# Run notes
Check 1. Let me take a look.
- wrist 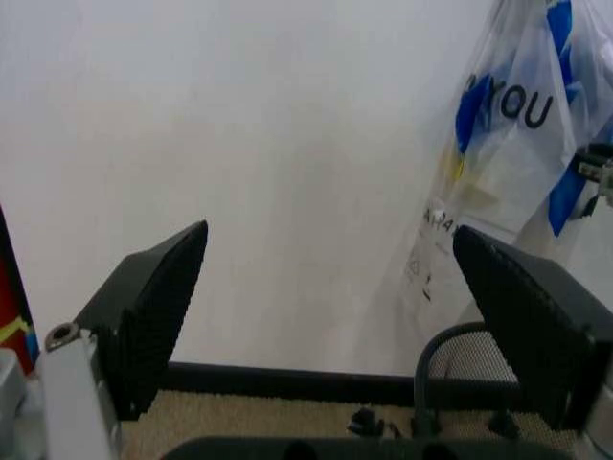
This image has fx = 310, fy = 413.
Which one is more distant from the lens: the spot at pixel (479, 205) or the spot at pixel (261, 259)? The spot at pixel (261, 259)
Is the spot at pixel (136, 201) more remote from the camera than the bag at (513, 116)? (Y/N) Y
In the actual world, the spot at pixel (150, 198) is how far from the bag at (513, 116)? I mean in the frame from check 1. 53.3 cm
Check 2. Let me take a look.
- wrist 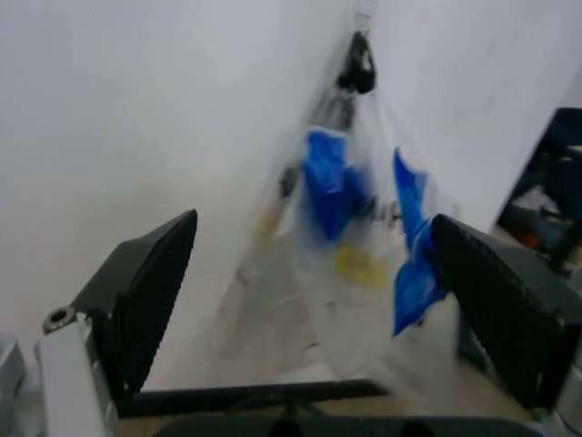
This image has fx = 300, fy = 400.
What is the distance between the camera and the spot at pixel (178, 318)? 53.3 cm
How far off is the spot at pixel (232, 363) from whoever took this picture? 62.7 cm
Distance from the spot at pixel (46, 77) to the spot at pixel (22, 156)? 8.3 cm
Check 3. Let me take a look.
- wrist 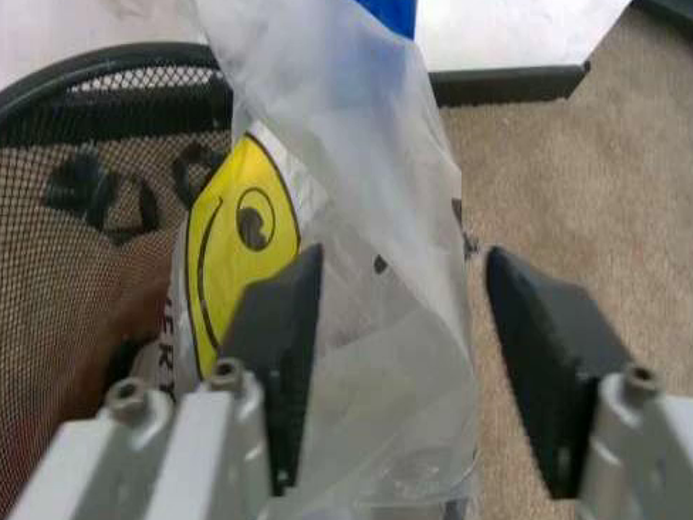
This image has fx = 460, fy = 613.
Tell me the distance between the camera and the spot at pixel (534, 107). 69.4 cm
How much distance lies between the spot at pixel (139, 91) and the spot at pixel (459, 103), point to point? 39.9 cm
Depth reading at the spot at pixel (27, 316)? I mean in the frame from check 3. 41.2 cm
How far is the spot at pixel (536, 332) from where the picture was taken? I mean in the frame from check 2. 7.7 cm
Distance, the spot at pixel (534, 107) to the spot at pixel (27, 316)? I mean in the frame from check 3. 66.4 cm
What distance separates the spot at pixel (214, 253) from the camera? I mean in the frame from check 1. 52.8 cm
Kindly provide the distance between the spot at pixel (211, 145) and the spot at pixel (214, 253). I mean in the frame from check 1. 13.7 cm
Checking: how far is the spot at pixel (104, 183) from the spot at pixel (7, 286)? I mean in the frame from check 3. 10.6 cm
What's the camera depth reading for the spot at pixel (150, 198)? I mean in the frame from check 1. 50.2 cm
